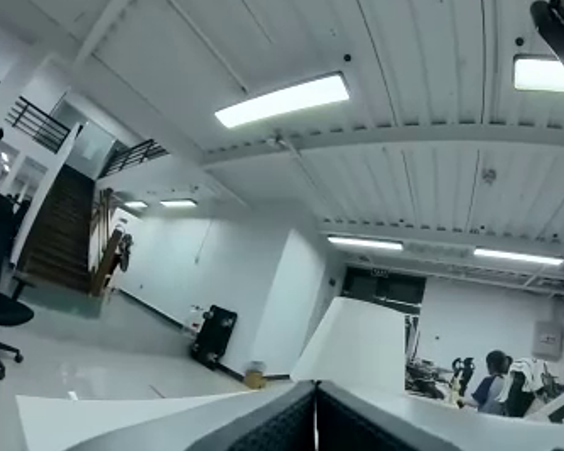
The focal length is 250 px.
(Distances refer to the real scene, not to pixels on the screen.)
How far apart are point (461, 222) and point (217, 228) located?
4.041 m

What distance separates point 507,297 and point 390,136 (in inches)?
149.59

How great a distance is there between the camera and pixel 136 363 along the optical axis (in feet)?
8.174

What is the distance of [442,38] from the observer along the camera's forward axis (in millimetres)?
1302

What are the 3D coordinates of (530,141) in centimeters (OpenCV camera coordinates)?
(184.4, -70.9, 139.3)

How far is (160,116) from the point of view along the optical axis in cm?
312.5

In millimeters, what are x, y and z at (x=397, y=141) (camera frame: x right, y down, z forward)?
(975, -748, 2046)

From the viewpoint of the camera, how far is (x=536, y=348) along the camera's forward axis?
277.4cm

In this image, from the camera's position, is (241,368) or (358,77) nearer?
(358,77)

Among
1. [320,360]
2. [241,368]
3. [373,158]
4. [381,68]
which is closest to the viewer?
[320,360]

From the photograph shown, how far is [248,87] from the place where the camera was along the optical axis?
230.9cm

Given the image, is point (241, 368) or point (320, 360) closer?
point (320, 360)

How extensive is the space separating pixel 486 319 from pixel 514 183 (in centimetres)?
272.0

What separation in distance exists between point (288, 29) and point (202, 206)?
406.3 centimetres

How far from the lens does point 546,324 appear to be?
281.8 cm

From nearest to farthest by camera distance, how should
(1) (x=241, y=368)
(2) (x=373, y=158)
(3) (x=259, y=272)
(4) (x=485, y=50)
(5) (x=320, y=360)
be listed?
(5) (x=320, y=360) → (4) (x=485, y=50) → (2) (x=373, y=158) → (1) (x=241, y=368) → (3) (x=259, y=272)

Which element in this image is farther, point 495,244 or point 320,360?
point 495,244

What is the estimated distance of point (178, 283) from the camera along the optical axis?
15.192 feet

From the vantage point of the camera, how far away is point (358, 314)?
0.404 meters

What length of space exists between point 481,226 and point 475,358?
2.350 metres

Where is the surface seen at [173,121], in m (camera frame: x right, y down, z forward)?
(-1.425, -1.379, 3.207)

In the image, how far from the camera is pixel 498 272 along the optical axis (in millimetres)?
3457

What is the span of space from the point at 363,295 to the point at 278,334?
1925 millimetres
